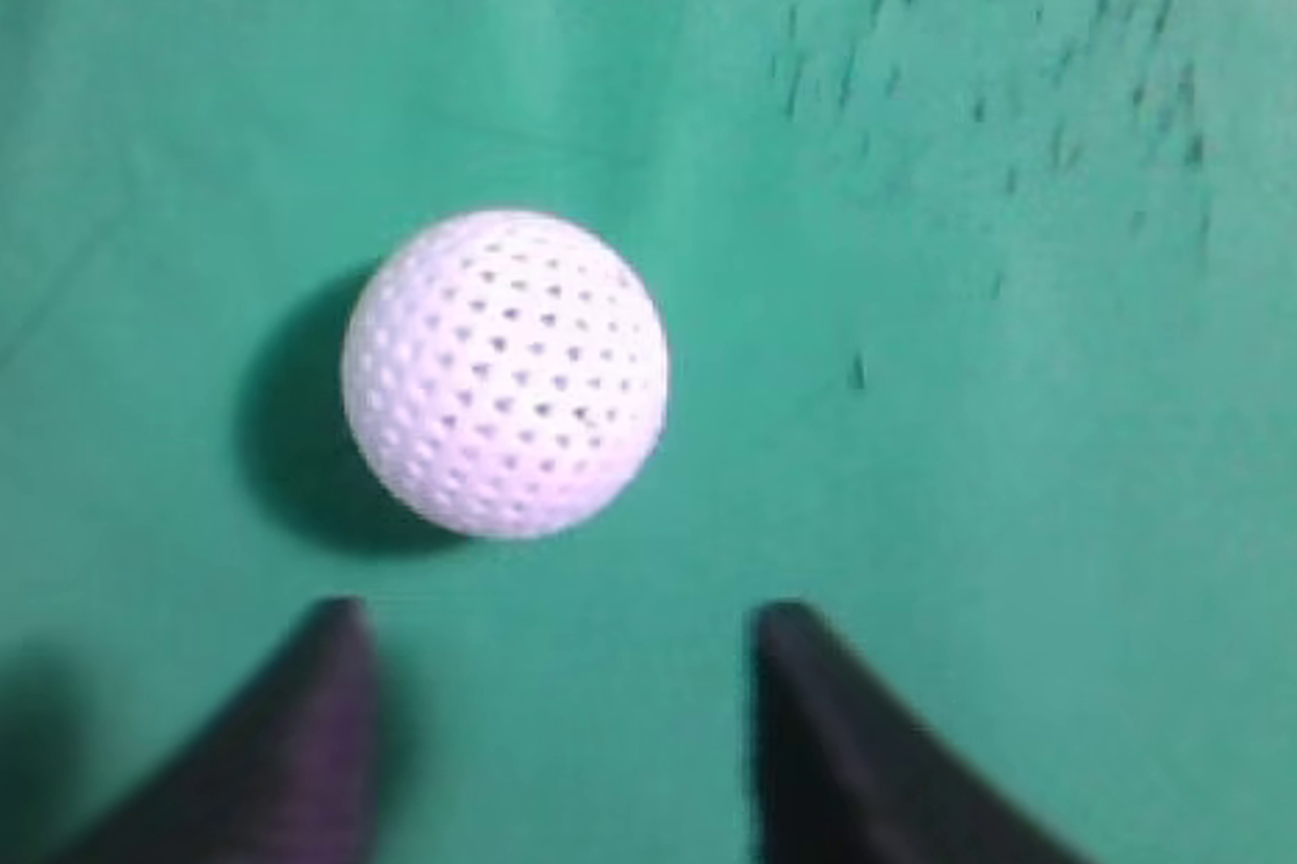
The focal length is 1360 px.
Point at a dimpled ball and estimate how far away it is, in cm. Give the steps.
Position in the image: (504, 365)
Opposite edges: (342, 375), (667, 375)
Size in the image = 667 - 342 = 325 px
Real size ≈ 3.9 cm
Distance from the camera = focal length * real size / size in the image = 1360 * 3.9 / 325 = 16.3 cm
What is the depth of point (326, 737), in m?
0.09
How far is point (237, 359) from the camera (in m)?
0.20
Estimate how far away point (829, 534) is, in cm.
19.0
